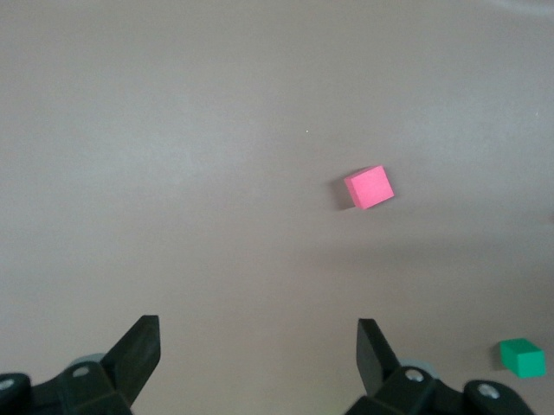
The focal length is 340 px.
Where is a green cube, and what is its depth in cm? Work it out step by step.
Position in the image: (522, 356)
Edge pixels: (520, 338), (525, 377)
Span in pixels = sqrt((525 - 520)^2 + (377 - 338)^2) = 39 px
True span: about 7.3 cm
Distance = focal length * true span / span in pixels = 340 * 7.3 / 39 = 63.6 cm
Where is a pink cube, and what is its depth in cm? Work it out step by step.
Position in the image: (368, 185)
Edge pixels: (362, 170), (376, 203)
Span in pixels = sqrt((376 - 362)^2 + (203 - 170)^2) = 36 px
True span: about 6.2 cm
Distance = focal length * true span / span in pixels = 340 * 6.2 / 36 = 58.6 cm
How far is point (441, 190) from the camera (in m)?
0.643
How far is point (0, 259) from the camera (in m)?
0.657
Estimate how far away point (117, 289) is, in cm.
66.4
